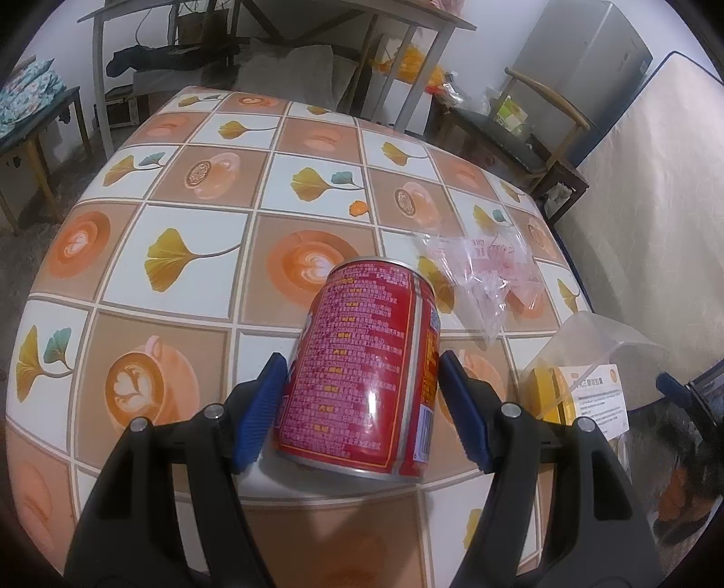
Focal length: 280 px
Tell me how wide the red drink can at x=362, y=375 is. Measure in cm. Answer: Close to 5.4 centimetres.
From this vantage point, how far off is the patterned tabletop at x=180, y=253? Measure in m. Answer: I'd say 0.157 metres.
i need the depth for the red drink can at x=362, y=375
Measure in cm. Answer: About 8.6 centimetres from the camera.
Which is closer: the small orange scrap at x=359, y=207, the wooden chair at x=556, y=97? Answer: The small orange scrap is closer.
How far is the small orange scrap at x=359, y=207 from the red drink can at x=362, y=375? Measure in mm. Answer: The distance is about 172 millimetres.
